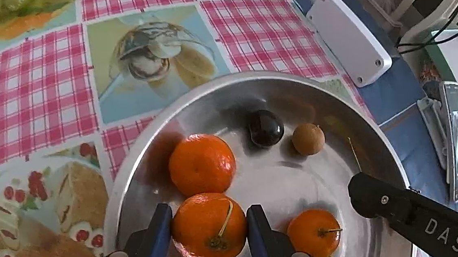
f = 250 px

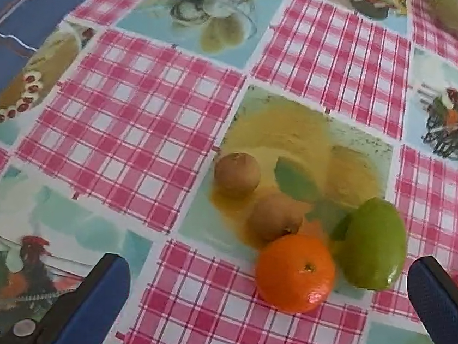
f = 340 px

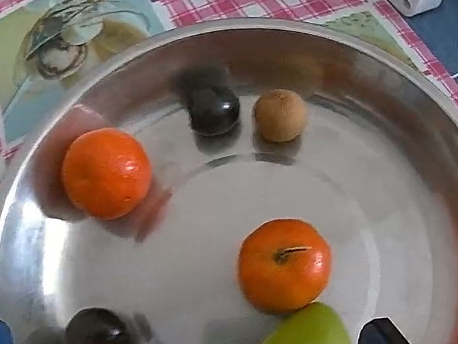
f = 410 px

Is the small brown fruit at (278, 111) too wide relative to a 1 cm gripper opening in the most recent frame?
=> Yes
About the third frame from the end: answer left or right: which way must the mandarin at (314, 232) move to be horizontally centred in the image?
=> Left
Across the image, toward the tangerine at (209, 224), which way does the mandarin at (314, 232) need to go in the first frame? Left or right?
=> Left
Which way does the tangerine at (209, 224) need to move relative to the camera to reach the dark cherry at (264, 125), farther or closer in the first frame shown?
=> Farther
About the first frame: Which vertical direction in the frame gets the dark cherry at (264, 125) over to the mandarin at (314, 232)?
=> Down
